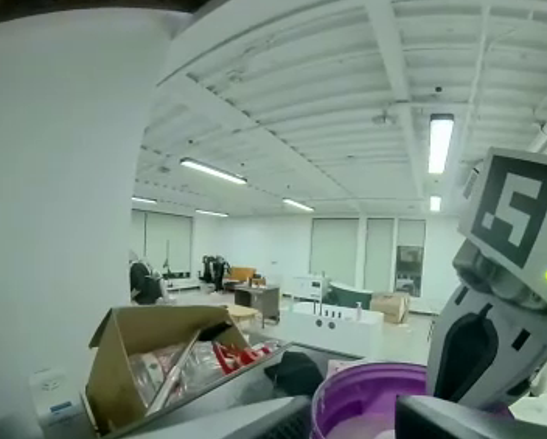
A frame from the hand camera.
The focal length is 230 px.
point (448,288) camera depth ... 12.4 feet.
nearer item, point (324,231) vs point (240,94) ... Point (240,94).
depth at point (390,203) ... 14.1 feet.
range to point (271,386) ... 1.4 feet.
camera depth of point (496,400) ... 0.2 feet.
depth reading for point (443,159) ... 6.8 feet.
estimated 3D distance, point (443,159) to point (271,386) ... 8.6 feet.
